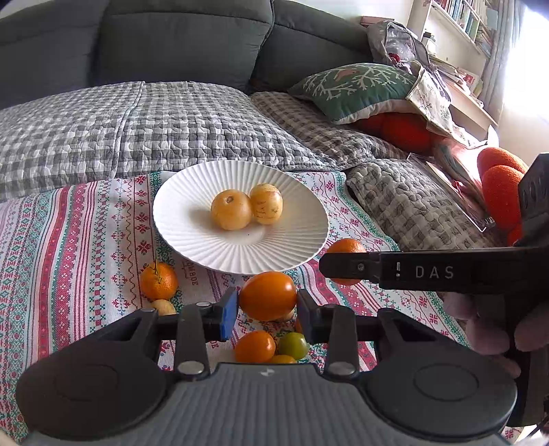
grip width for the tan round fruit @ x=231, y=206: 1.9 inches.
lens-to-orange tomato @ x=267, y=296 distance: 5.7 inches.
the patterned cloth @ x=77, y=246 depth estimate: 9.6 inches.
